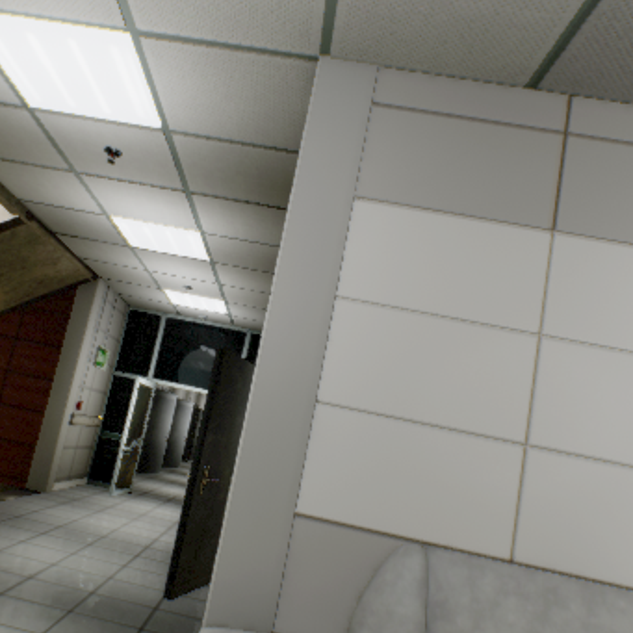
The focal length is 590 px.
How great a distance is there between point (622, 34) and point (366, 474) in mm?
2108

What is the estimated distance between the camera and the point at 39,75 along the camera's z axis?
353 centimetres

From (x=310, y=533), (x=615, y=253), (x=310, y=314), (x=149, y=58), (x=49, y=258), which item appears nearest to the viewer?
(x=310, y=533)

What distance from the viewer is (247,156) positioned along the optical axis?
419 centimetres

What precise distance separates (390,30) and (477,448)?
191 cm

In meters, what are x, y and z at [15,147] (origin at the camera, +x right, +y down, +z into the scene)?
(-2.49, -1.39, 4.63)

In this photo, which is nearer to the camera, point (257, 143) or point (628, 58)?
point (628, 58)

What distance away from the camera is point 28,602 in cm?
373

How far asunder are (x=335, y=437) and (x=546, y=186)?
61.1 inches

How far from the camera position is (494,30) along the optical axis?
8.94 ft

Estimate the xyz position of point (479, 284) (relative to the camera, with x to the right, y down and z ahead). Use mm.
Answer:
(726, -139, 2876)

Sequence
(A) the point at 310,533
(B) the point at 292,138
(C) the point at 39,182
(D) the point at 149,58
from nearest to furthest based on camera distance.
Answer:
(A) the point at 310,533 < (D) the point at 149,58 < (B) the point at 292,138 < (C) the point at 39,182

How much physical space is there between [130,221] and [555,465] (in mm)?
4691

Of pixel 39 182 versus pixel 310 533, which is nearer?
pixel 310 533

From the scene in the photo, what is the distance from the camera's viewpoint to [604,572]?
265 centimetres

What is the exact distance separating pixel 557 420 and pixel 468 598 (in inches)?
34.6

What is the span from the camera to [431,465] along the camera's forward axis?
2686mm

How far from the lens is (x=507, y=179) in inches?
118

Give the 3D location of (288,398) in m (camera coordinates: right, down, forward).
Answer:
(-0.14, 0.37, 2.67)

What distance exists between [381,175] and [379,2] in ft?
2.40

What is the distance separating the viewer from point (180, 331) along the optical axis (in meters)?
10.7

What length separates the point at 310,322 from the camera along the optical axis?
275 centimetres
